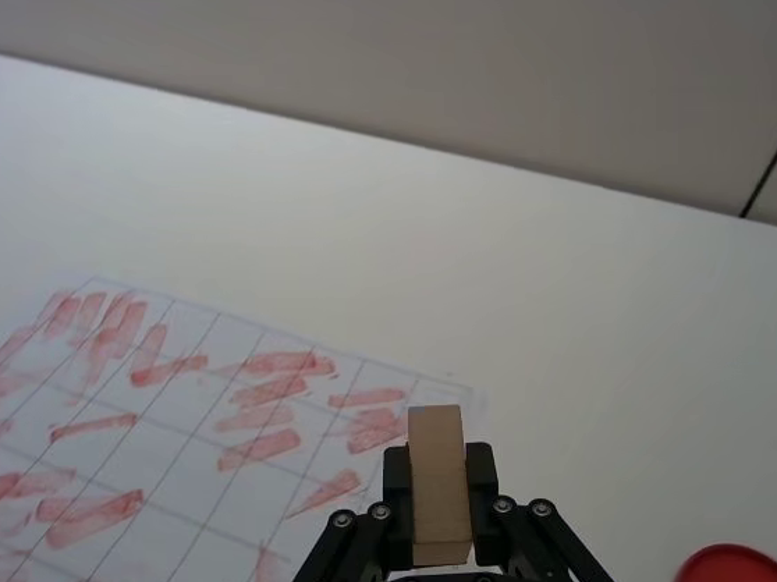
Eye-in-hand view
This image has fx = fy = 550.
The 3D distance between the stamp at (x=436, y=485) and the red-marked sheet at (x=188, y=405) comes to 0.204 metres.
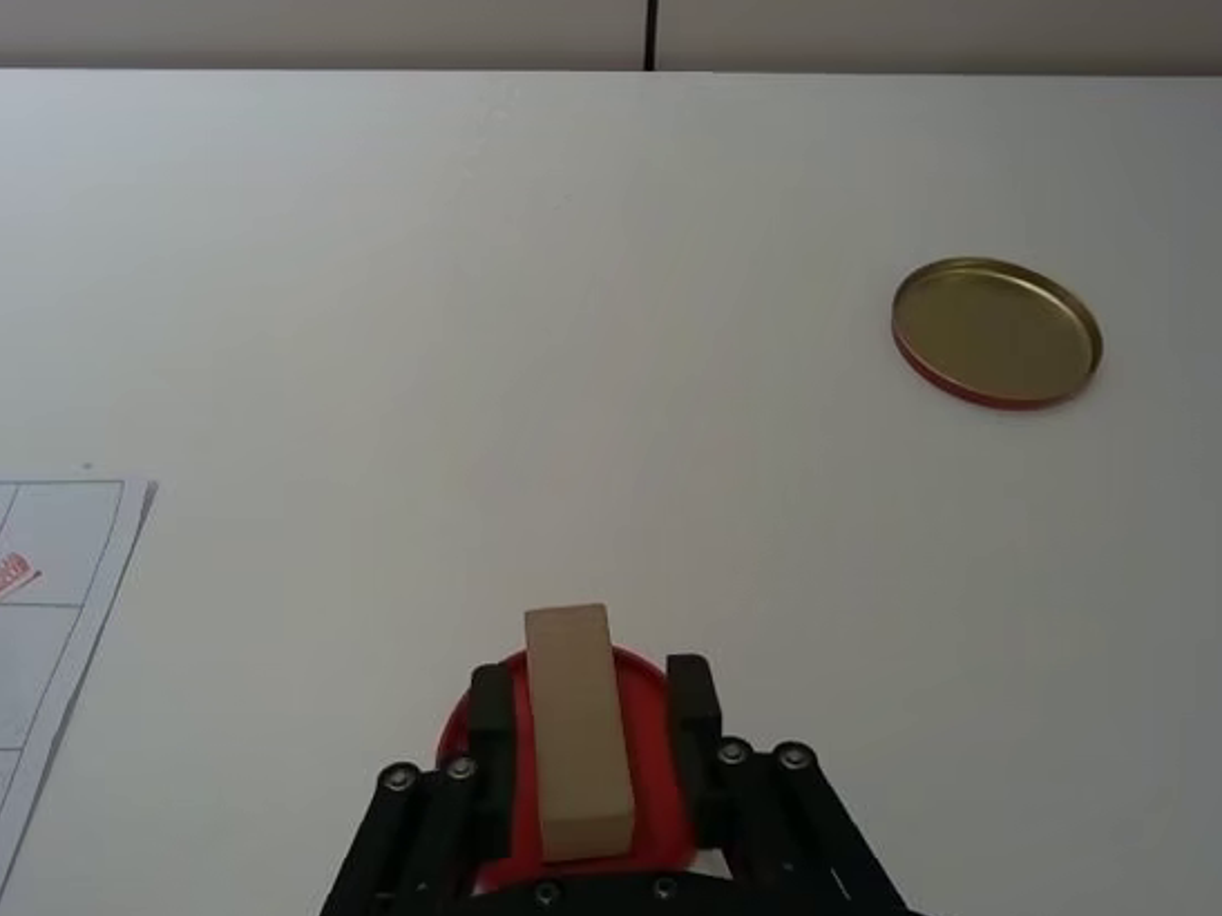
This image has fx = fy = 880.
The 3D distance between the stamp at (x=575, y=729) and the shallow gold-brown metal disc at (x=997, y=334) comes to 0.195 metres.
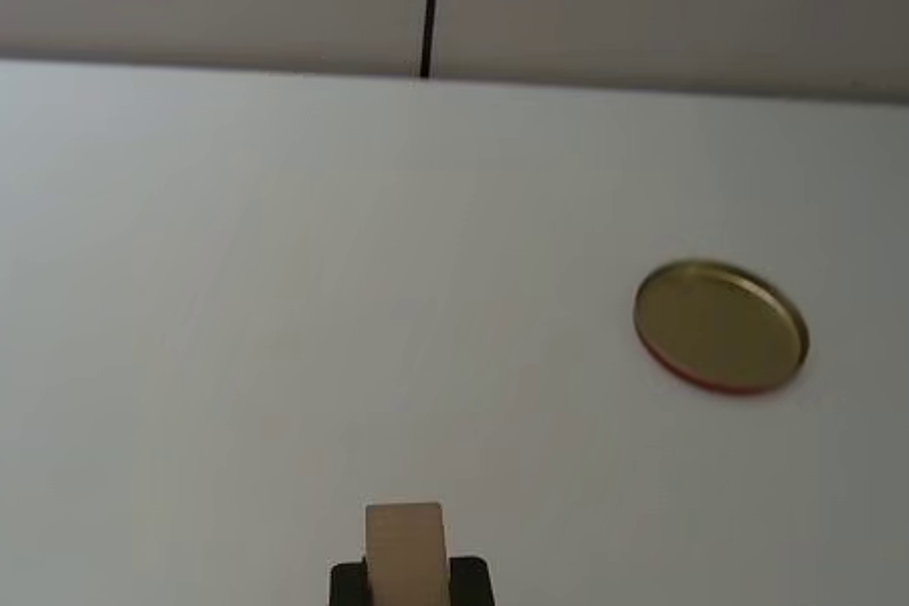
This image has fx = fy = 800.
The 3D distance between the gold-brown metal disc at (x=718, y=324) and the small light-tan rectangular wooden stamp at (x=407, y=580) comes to 0.182 metres.
